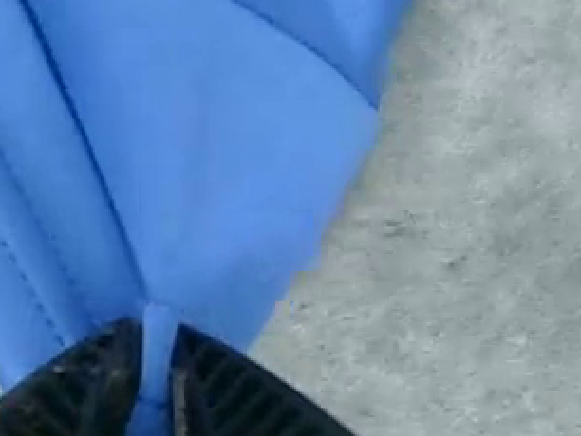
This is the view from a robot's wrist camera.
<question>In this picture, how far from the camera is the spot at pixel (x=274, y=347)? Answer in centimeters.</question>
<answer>Estimated at 19.0 centimeters.</answer>
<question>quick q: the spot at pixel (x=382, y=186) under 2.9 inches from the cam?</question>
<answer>no</answer>
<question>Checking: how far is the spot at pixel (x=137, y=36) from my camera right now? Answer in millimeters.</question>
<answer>Estimated at 150 millimeters.</answer>
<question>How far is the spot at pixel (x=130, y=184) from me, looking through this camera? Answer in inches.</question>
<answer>6.2 inches from the camera.</answer>
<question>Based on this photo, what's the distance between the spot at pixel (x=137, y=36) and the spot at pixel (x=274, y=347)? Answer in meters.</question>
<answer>About 0.076 meters apart.</answer>
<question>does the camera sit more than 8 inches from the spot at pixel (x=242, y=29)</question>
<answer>no</answer>
